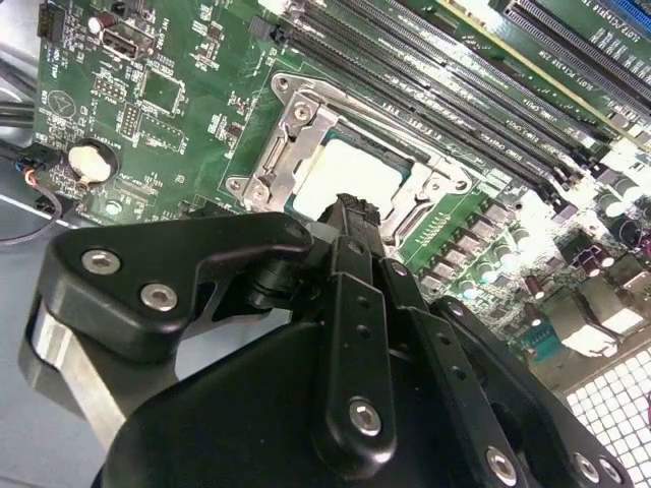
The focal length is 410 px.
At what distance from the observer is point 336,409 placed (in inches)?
2.42

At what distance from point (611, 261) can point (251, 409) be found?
0.204 metres

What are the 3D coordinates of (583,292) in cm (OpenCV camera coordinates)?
(14.2, 2.7, 21.8)

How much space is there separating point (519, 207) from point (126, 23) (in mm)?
190

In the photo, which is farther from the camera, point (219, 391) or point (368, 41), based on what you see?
point (368, 41)

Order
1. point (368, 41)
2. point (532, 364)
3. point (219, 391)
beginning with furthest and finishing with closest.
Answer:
point (532, 364) → point (368, 41) → point (219, 391)

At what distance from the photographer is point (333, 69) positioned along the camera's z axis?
0.164 metres

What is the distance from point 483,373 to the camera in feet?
0.333

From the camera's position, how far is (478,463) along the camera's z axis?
2.49 inches

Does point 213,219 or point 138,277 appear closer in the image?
point 138,277

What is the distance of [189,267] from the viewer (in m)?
0.079

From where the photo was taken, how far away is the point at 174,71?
6.68 inches

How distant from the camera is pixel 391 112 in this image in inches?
6.76

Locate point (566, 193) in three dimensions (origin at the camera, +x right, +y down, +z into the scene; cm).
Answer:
(10.6, -2.1, 17.5)

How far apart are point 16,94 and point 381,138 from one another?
17.9 centimetres

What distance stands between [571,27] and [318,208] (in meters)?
0.122

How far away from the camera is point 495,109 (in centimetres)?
16.8

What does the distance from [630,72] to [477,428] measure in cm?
15.4

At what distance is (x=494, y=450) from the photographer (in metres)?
0.067

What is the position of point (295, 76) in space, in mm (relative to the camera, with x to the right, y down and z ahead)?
(-12, -68, 166)

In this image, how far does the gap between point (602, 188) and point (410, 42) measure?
11.6cm

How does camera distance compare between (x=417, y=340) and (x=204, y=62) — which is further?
(x=204, y=62)

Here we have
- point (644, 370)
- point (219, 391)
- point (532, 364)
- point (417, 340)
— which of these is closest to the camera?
point (219, 391)
